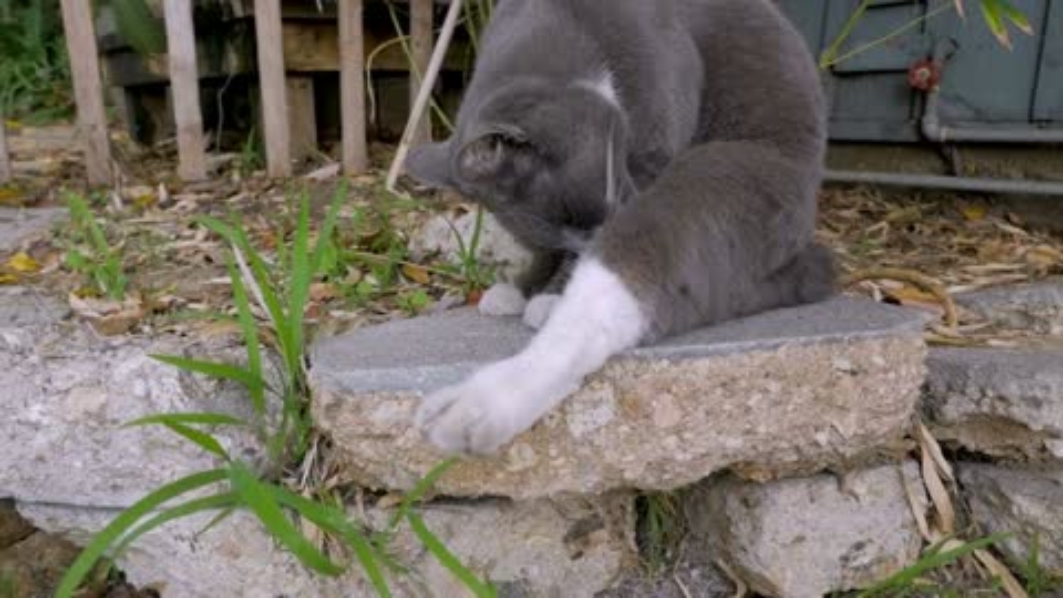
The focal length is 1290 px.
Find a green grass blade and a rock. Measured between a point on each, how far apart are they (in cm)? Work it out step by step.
Green grass blade: pixel (300, 284), depth ≈ 88.9 cm
Rock: pixel (634, 401), depth ≈ 82.2 cm
Difference across the image ≈ 23.7 cm
Depth difference = 88.9 − 82.2 = 6.7 cm
Straight-line distance = √(difference across the image² + depth difference²) = √(23.7² + 6.7²) = 24.6 cm
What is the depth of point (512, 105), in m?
0.79
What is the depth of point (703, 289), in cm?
81.8
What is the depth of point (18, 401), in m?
0.92
